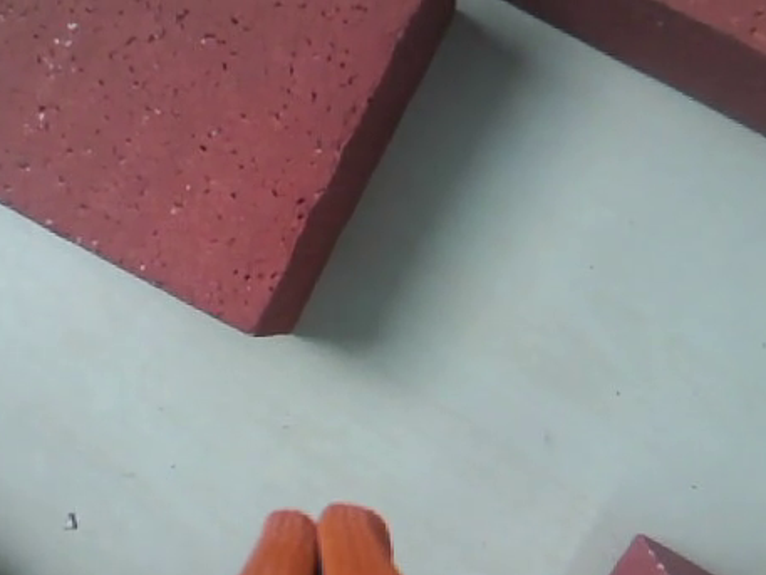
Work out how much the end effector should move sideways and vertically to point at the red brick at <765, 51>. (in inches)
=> right: 4.3; up: 2.7
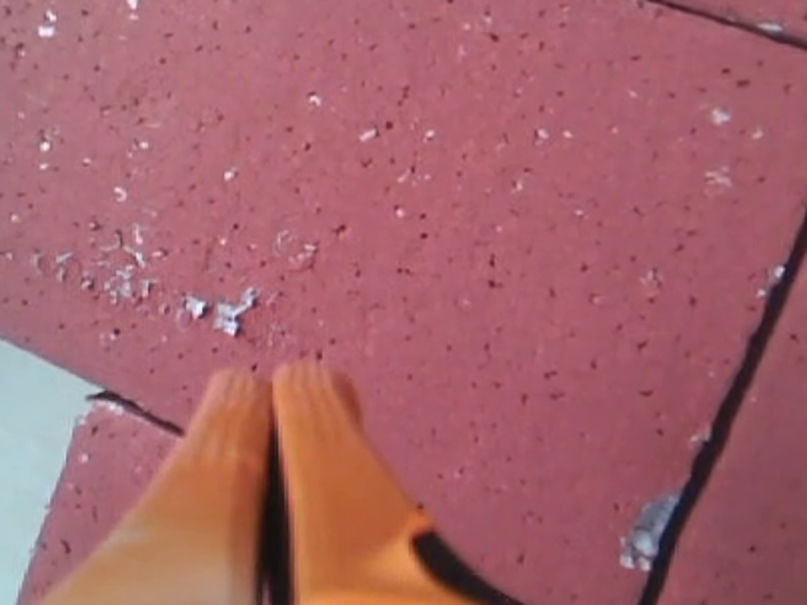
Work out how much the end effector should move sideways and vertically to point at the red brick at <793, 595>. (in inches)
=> right: 3.7; down: 2.5
